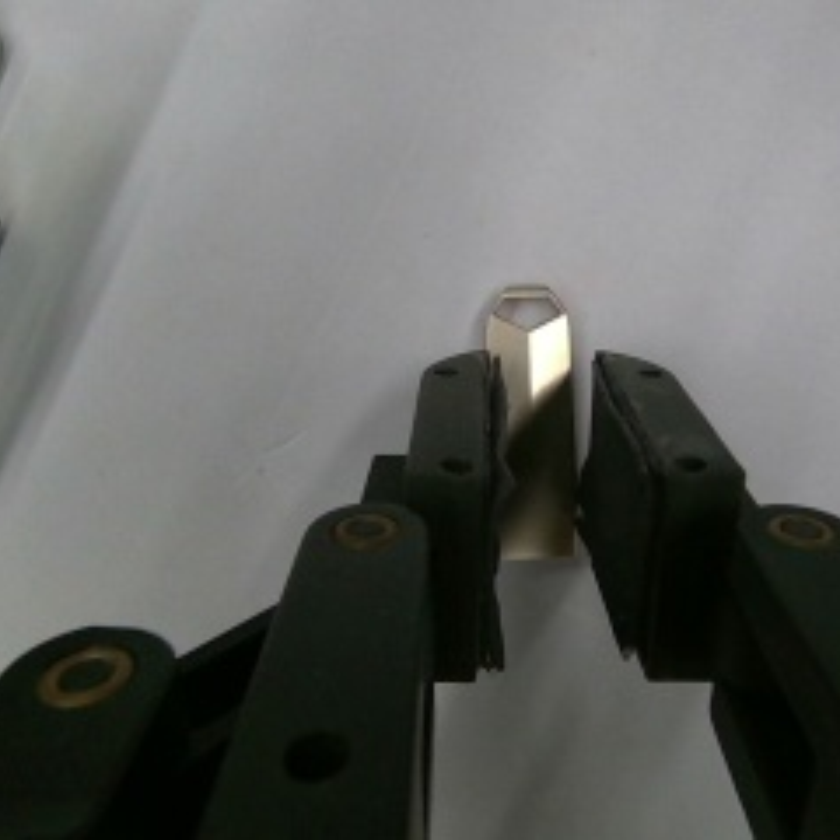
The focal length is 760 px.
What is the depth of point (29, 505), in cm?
10.9
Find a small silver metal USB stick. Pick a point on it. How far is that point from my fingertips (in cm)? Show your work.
Where the fingertips would meet: at (558, 470), depth ≈ 11.4 cm
Small silver metal USB stick: at (533, 435), depth ≈ 10.0 cm
Ahead = object depth − fingertip depth = 10.0 − 11.4 = -1.4 cm
Right of the fingertips ≈ -0.4 cm
Down from the fingertips ≈ -0.5 cm
Distance = √(ahead² + right² + down²) = √((-1.4)² + (-0.4)² + (-0.5)²) = 1.5 cm
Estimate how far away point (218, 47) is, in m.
0.109
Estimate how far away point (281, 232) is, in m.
0.110
